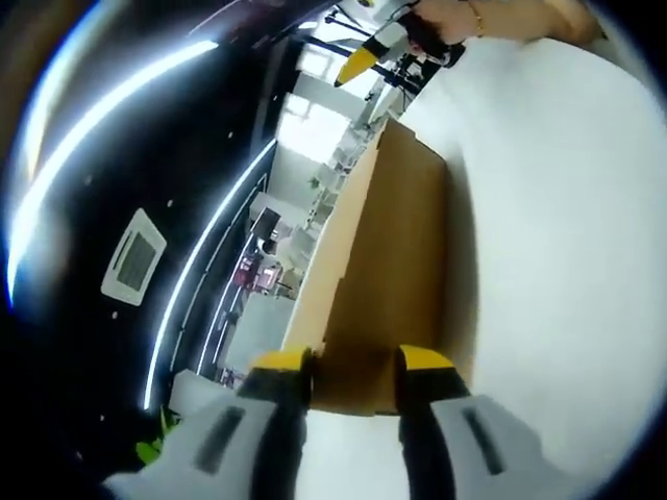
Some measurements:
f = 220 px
Give the range difference of the spot at (214, 166) relative to the spot at (350, 336).
1: 4.5 feet
2: 8.9 feet
2
How far is the spot at (221, 171) from me, looking through this camera?
1: 15.8 feet
2: 10.3 feet
2
How far apart, point to point, are the spot at (239, 166) and the spot at (214, 166)?
1: 30.1 feet
2: 3.0 feet
3: 13.9 feet
4: 6.5 feet
2
What's the z-distance of the spot at (210, 194) from the camera?
1: 5.4 feet
2: 2.9 feet
3: 10.1 feet
4: 18.9 feet
3
